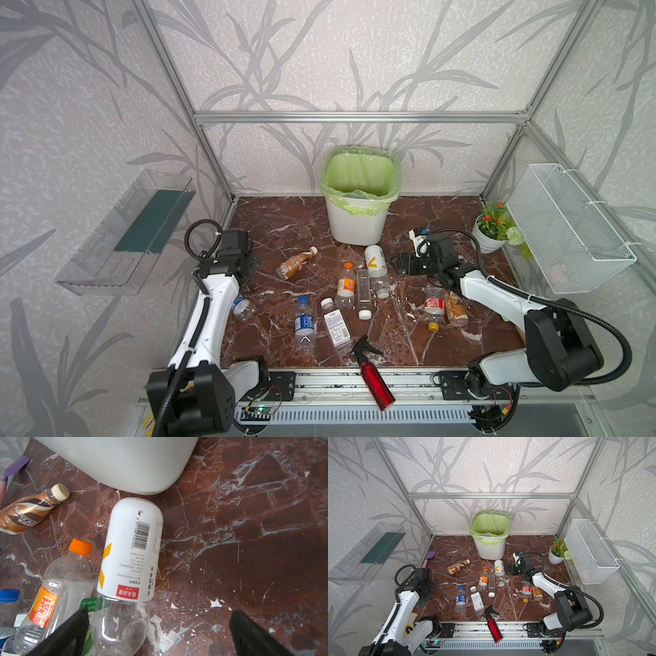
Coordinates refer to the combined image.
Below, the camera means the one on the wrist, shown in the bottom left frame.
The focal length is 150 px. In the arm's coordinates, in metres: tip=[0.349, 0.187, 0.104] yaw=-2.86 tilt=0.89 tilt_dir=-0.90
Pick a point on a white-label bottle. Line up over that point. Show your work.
White-label bottle: at (133, 548)
Going straight down, the gripper lands at: (189, 602)
Gap right in the image ≈ -0.041 m
Gap up in the image ≈ 0.052 m
Image right, in the arm's axes = (cos(yaw), sin(yaw)) = (cos(-2.86), sin(-2.86)) = (-0.961, -0.278)
Image up, in the arm's axes = (-sin(yaw), cos(yaw)) = (0.278, -0.961)
Move = gap right * image right + gap up * image up = -0.041 * (-0.961, -0.278) + 0.052 * (0.278, -0.961) = (0.054, -0.039) m
New position = tip + move = (0.349, 0.187) + (0.054, -0.039) = (0.403, 0.148) m
Length of the move = sqrt(0.054^2 + (-0.039)^2) = 0.067 m
Lined up already (within 0.02 m)? 0.067 >= 0.02, so no
